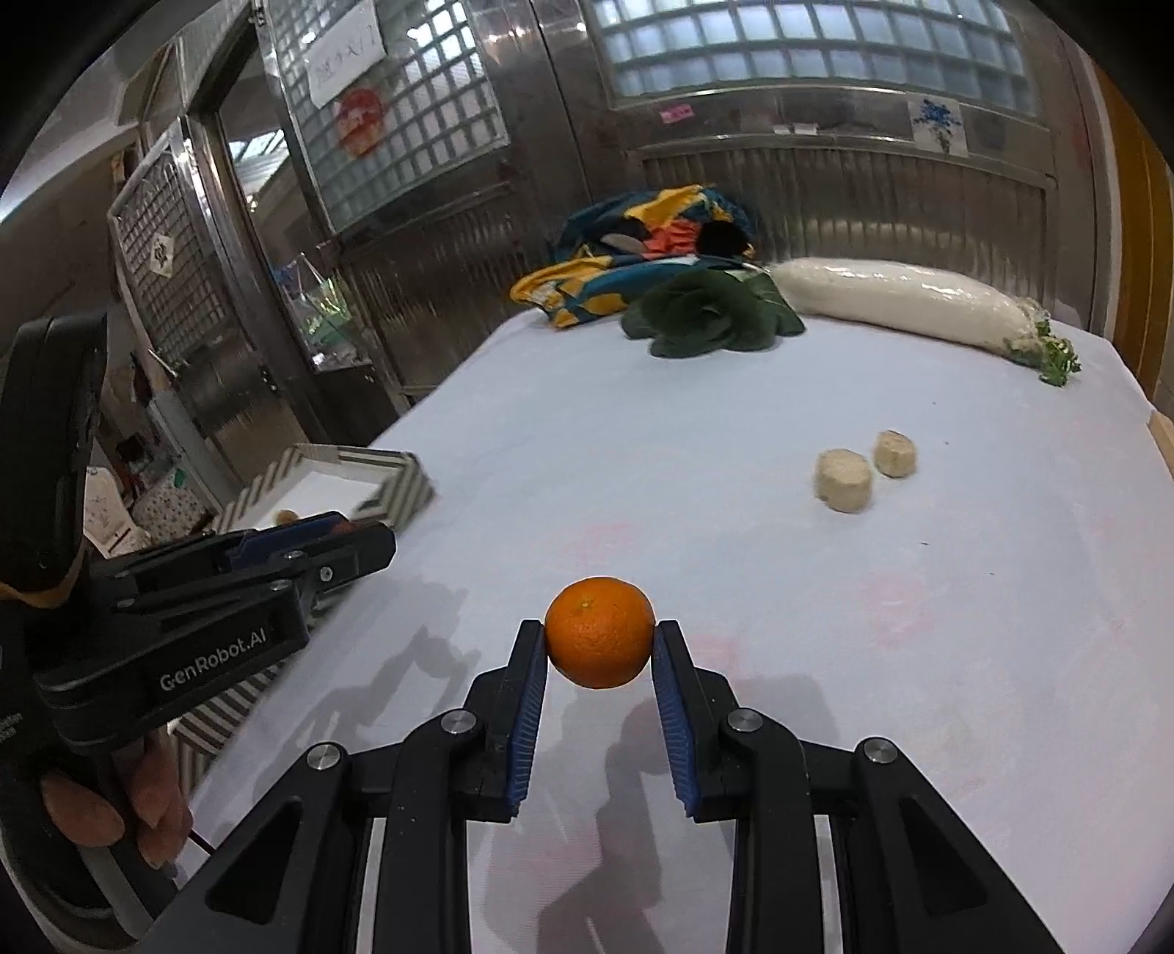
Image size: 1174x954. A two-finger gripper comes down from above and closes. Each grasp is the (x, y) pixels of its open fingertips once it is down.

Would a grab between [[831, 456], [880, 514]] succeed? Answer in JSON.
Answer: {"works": true}

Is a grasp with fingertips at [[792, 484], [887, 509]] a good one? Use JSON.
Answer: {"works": true}

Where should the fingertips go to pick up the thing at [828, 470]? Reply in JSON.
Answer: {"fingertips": [[795, 479], [888, 497]]}

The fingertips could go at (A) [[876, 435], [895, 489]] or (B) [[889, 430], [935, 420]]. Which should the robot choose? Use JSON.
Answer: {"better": "A", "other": "misses"}

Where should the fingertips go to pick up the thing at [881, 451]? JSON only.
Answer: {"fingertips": [[856, 450], [931, 470]]}

